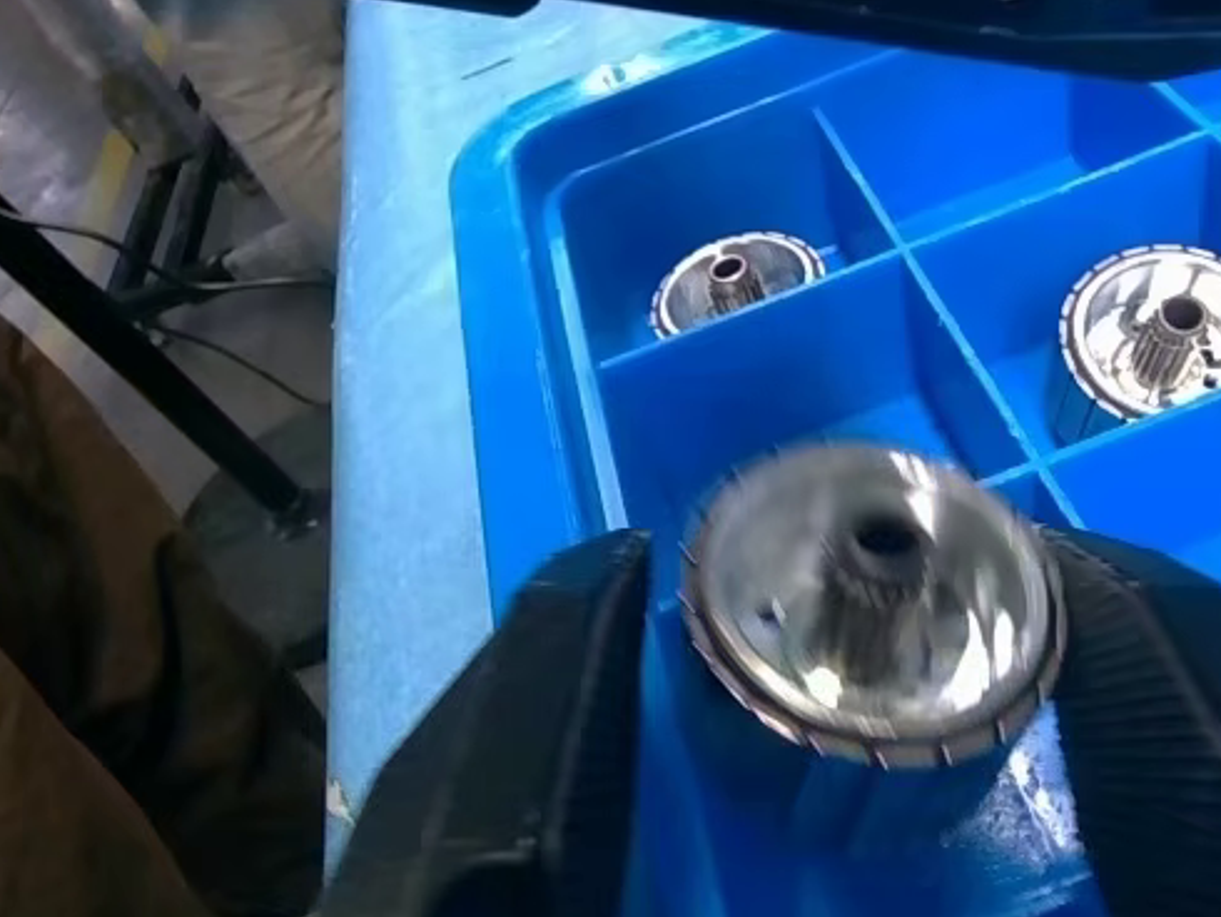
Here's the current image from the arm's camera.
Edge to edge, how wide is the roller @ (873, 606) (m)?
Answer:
About 0.035 m.
